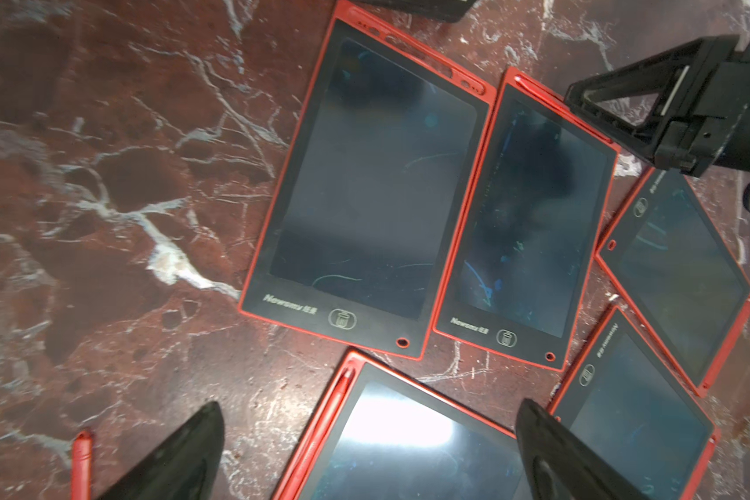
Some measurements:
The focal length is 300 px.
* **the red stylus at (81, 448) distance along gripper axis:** 0.044m.
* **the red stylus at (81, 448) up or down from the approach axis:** Down.
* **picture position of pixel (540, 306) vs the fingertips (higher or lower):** Higher.
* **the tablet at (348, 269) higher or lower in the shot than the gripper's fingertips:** Higher.
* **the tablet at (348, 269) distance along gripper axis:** 0.125m.
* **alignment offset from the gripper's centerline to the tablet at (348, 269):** 0.015m left, 0.026m down.
